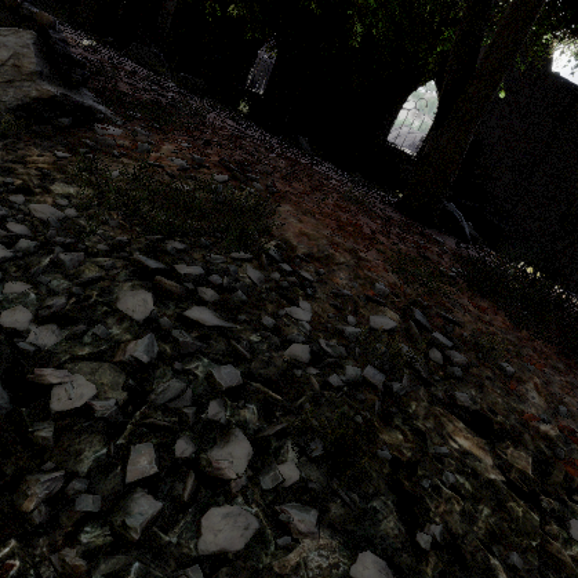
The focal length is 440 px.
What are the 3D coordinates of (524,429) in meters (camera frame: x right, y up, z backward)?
(1.36, -0.81, -2.50)

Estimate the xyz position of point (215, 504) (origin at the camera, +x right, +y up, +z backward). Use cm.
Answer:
(-25, -75, -154)

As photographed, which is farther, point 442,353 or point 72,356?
point 442,353

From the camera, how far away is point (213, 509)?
1490mm

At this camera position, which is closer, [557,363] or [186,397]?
[186,397]

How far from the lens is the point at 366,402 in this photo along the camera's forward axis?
7.38 ft

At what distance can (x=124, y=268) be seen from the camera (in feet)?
8.24

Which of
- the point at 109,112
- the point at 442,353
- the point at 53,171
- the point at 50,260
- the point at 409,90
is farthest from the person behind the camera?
the point at 409,90

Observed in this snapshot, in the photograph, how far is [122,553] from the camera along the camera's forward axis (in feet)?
4.34

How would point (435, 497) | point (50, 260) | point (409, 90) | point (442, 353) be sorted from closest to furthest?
1. point (435, 497)
2. point (50, 260)
3. point (442, 353)
4. point (409, 90)

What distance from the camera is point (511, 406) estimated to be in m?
2.66

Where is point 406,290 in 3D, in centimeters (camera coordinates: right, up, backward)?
(93, -1, -346)

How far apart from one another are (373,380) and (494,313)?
1.85 m

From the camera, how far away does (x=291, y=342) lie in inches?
96.5

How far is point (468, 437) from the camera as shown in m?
2.28

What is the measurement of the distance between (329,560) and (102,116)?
14.3 ft

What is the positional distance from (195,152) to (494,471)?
3839 millimetres

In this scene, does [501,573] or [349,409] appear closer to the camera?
[501,573]

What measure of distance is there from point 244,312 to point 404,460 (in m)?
1.14

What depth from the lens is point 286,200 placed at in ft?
13.8

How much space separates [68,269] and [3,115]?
218cm

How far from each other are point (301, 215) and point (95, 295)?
220 cm

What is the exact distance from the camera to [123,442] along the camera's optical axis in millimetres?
1625
